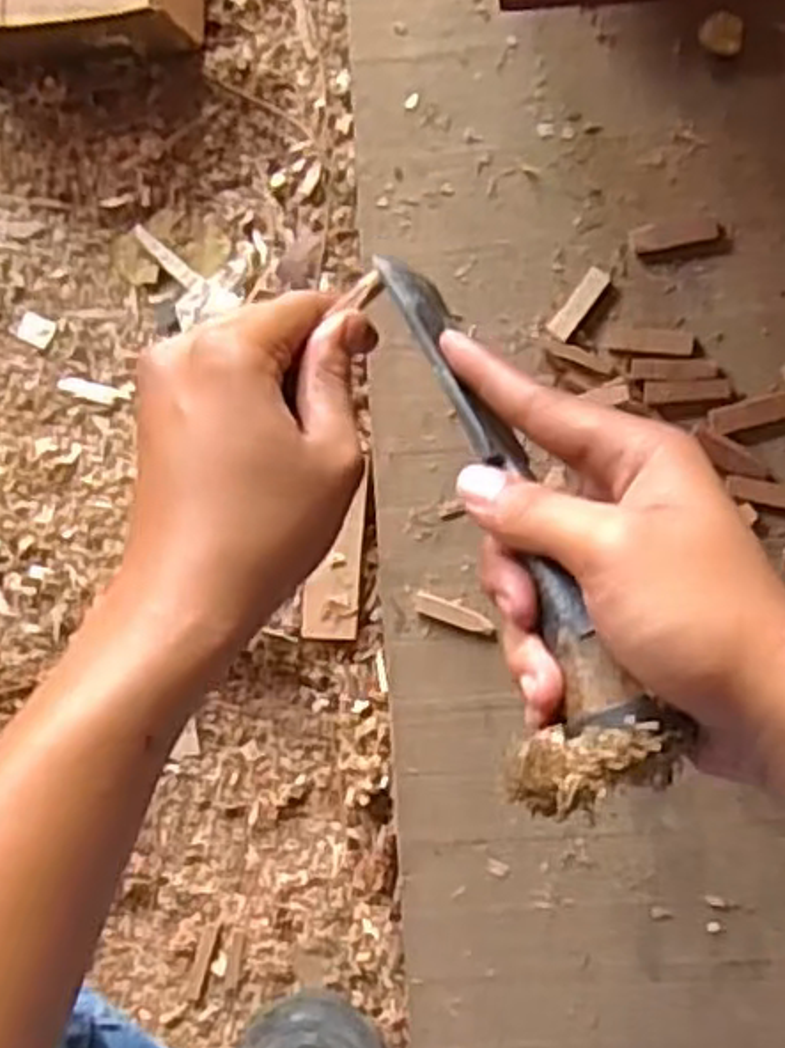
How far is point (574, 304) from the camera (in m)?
0.629
